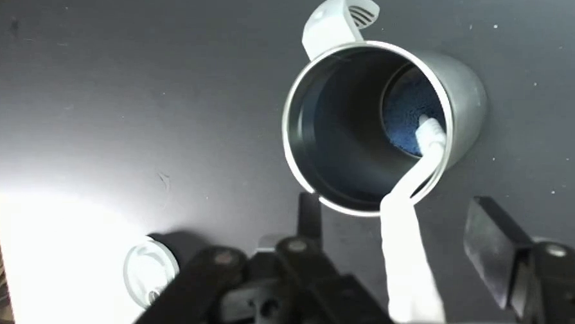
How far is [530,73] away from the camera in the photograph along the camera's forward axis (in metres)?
0.396

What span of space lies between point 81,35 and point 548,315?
2.065ft

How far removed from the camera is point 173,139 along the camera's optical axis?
0.569 m

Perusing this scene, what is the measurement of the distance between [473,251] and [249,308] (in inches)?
3.31

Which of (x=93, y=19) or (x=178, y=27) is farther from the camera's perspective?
(x=93, y=19)

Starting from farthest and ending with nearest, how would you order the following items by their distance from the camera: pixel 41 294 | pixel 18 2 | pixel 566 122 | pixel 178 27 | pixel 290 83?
pixel 41 294 > pixel 18 2 > pixel 178 27 > pixel 290 83 > pixel 566 122

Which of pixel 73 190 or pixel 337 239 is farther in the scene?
pixel 73 190

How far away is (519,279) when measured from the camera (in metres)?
0.126

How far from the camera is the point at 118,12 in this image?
1.885 feet

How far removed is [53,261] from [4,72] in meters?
0.273

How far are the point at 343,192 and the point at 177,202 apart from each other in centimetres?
36.6

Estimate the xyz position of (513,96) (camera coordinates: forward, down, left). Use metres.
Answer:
(0.403, -0.058, -0.198)

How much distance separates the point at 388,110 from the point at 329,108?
0.548 feet

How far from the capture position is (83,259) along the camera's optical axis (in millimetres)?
668

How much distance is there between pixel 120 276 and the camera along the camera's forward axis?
0.643 meters

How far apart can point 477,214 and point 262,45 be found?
0.384 meters

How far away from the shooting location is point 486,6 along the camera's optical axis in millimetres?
404

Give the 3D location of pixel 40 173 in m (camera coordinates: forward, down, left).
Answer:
(0.677, 0.016, 0.343)

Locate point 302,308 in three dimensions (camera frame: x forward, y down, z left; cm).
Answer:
(10.4, 3.2, -0.3)

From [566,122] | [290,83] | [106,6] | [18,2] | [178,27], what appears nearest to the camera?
[566,122]

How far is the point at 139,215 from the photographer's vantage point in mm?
611

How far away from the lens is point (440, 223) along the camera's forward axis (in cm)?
44.7

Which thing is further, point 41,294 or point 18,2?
point 41,294
